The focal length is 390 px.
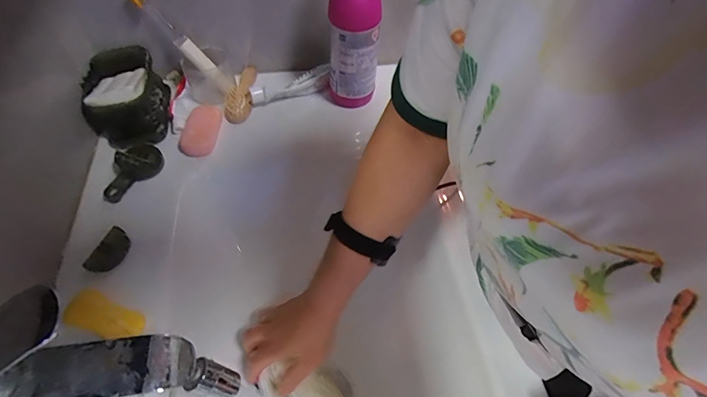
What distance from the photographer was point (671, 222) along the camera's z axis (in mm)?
148

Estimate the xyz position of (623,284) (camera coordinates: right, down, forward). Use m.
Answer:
(0.113, 0.036, 0.162)

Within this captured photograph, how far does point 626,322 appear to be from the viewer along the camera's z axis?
161 millimetres

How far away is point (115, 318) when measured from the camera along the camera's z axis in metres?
0.416

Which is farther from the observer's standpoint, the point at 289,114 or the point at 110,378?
the point at 289,114

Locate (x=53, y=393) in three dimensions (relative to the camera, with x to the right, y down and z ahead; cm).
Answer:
(-20.5, 13.3, 26.4)

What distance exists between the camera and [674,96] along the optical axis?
5.86 inches

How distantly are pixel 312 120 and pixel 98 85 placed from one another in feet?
1.010

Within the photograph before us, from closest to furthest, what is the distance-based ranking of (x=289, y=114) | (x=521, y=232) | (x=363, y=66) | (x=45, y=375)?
(x=521, y=232) → (x=45, y=375) → (x=363, y=66) → (x=289, y=114)

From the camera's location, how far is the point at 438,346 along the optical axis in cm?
51.0

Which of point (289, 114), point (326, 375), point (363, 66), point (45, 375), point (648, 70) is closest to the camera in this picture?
point (648, 70)

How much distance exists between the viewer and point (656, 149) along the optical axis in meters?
0.152

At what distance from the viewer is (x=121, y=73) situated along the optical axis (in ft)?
1.930

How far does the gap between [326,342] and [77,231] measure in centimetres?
32.9

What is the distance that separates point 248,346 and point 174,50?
0.473 meters

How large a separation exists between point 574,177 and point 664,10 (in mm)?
72

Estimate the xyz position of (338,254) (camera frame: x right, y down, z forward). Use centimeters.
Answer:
(-1.7, 6.2, 42.7)

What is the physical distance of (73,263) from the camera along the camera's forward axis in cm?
44.8

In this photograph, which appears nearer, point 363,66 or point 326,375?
point 326,375

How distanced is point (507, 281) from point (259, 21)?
0.531m

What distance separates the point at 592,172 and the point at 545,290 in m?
0.068

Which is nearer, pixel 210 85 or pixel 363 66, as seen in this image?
pixel 363 66

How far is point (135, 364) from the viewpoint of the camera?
10.99 inches
